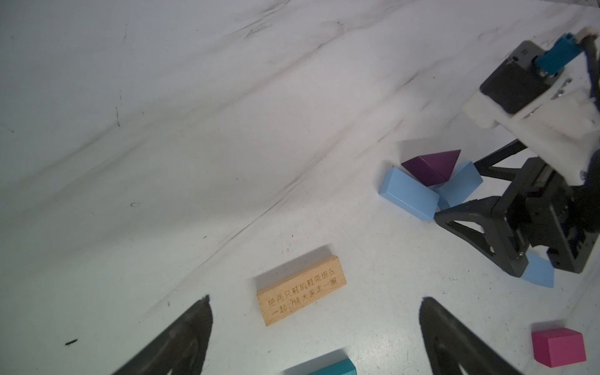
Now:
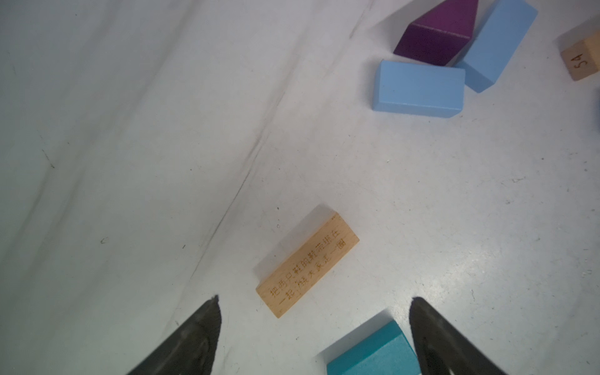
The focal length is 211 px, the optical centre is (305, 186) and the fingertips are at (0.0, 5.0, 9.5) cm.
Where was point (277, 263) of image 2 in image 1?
[277, 279]
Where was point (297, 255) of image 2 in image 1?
[298, 278]
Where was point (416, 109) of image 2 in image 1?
[406, 206]
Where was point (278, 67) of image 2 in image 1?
[327, 137]
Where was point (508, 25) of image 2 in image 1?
[467, 181]
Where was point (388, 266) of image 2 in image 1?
[357, 312]
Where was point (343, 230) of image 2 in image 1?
[338, 272]
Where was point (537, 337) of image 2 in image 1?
out of view
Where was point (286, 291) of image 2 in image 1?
[281, 305]
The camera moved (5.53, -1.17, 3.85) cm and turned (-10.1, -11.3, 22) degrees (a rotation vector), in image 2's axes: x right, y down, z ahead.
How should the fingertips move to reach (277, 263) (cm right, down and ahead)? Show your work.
Same point in image 1: (277, 279)
Lens distortion: small
Corrected for the turn = (277, 279) rotated by (10.1, 11.3, -22) degrees = (346, 234)
Disparity in x = 346 − 277 = 69 px
Pixels from centre = 346 − 305 = 41 px
Depth = (focal length × move right − pixels from centre × move ahead) / disparity = (211 × 5.53 − 41 × 3.85) / 69 = (1166.83 − 157.85) / 69 = 1008.98 / 69 = 14.6 cm
Right of the camera ≈ -1.9 cm
Down from the camera ≈ 5.0 cm
From the fingertips = (right, down, depth) − fingertips = (-1.9, 5.0, 14.6) − (0.0, 5.0, 9.5) = (-1.9, 0.0, 5.1) cm
Between the fingers? no
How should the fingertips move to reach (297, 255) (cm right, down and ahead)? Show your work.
Same point in image 1: (298, 278)
Lens distortion: small
Corrected for the turn = (298, 278) rotated by (10.1, 11.3, -22) degrees = (366, 227)
Disparity in x = 366 − 297 = 69 px
Pixels from centre = 366 − 305 = 61 px
Depth = (focal length × move right − pixels from centre × move ahead) / disparity = (211 × 5.53 − 61 × 3.85) / 69 = (1166.83 − 234.85) / 69 = 931.98 / 69 = 13.5 cm
Right of the camera ≈ -0.5 cm
Down from the camera ≈ 4.1 cm
From the fingertips = (right, down, depth) − fingertips = (-0.5, 4.1, 13.5) − (0.0, 5.0, 9.5) = (-0.5, -0.9, 4.0) cm
Between the fingers? no
